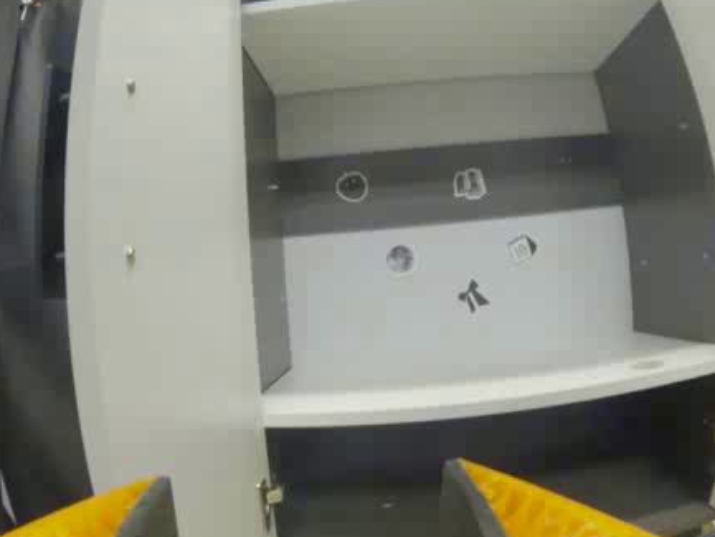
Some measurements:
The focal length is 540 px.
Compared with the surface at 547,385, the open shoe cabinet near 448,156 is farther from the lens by 25 centimeters.
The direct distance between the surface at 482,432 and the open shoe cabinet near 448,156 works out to 43 centimeters.
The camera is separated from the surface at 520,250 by 69 centimeters.
